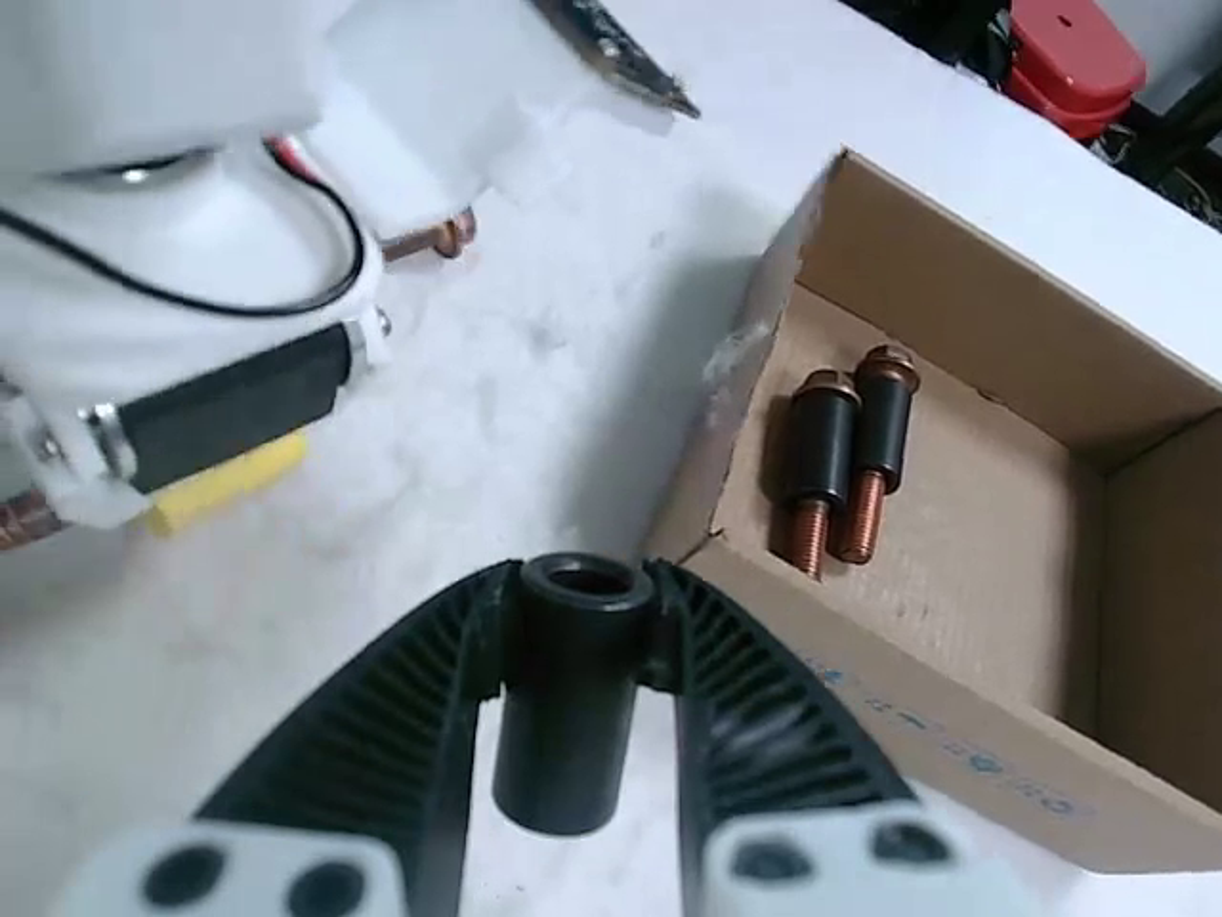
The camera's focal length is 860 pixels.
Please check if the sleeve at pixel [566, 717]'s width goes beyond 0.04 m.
no
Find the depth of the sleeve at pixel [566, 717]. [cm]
12.2 cm
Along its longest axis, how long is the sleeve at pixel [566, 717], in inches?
1.6 in
